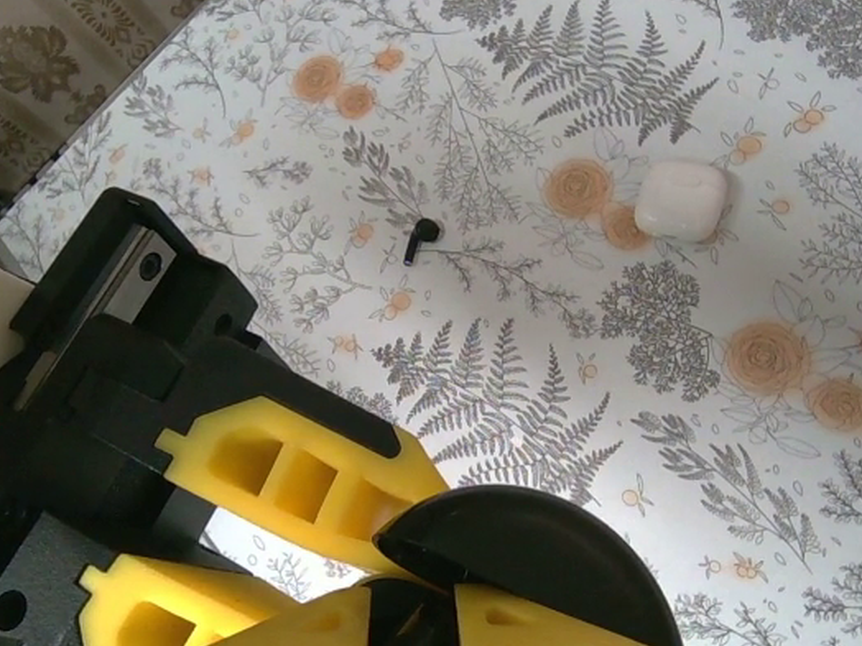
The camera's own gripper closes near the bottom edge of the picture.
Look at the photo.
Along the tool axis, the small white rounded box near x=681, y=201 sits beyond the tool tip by 29.2 cm.
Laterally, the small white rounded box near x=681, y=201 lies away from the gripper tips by 15.7 cm to the right.
